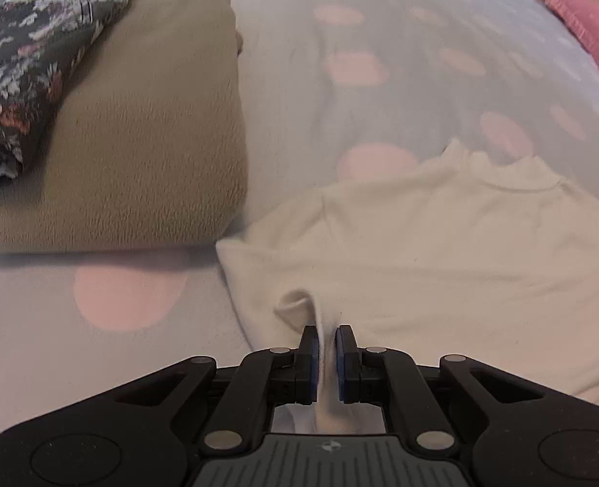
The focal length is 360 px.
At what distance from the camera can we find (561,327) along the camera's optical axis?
0.681 ft

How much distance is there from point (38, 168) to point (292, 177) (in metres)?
0.168

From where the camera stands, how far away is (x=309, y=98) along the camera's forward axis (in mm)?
302

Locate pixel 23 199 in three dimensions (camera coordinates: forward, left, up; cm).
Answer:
(16.1, 15.8, 2.5)

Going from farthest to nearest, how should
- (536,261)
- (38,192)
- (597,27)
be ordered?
(597,27)
(536,261)
(38,192)

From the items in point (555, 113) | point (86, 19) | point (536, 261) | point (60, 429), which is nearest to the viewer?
point (60, 429)

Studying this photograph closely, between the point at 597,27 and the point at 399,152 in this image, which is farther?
the point at 597,27

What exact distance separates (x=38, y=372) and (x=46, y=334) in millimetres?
24

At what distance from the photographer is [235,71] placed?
0.215m

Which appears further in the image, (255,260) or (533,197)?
(533,197)

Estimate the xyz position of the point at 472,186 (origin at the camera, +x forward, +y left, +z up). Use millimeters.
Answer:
(260, -136, 46)

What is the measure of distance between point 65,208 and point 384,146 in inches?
9.31

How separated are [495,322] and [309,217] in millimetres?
140

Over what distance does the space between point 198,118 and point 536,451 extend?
0.664 feet

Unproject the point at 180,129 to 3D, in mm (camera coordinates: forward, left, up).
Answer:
(184, 66, 62)

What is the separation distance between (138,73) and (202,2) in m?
0.127

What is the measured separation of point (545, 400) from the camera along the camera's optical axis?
0.196 ft

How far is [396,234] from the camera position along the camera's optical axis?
0.234 m

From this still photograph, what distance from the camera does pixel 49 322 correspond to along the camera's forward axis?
17.4 cm

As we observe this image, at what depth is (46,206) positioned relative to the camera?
16.5 cm

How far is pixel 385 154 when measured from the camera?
0.911 feet

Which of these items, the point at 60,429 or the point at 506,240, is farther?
the point at 506,240

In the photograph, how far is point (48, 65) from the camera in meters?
0.156
